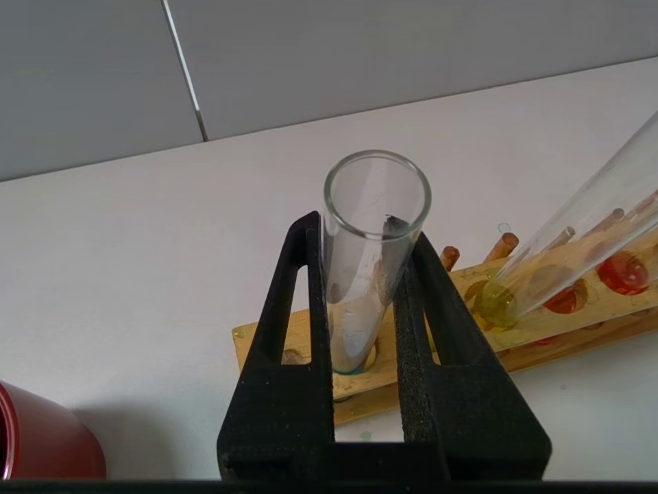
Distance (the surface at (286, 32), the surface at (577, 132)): 24.3 cm.
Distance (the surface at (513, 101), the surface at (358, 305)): 32.6 cm.
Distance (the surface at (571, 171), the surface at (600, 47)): 12.5 cm.
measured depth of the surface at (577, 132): 35.6 cm.
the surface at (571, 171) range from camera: 33.6 cm.
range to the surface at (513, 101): 37.2 cm.
